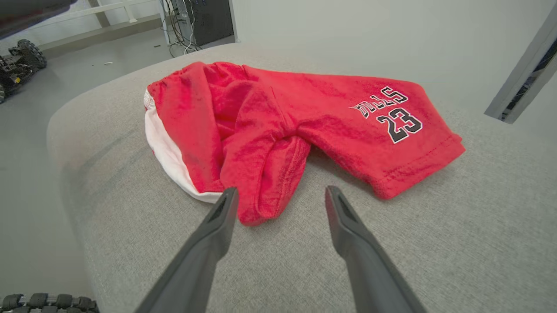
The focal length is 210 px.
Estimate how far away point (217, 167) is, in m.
0.177
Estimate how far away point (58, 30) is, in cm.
143.5
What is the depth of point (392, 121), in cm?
19.9
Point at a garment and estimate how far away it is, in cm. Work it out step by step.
Pixel: (304, 113)
Edge pixels: (145, 134), (446, 165)
Span in pixels = sqrt((446 - 145)^2 + (165 - 134)^2) = 303 px
Real span: about 28.8 cm
Distance = focal length * real span / span in pixels = 210 * 28.8 / 303 = 20.0 cm
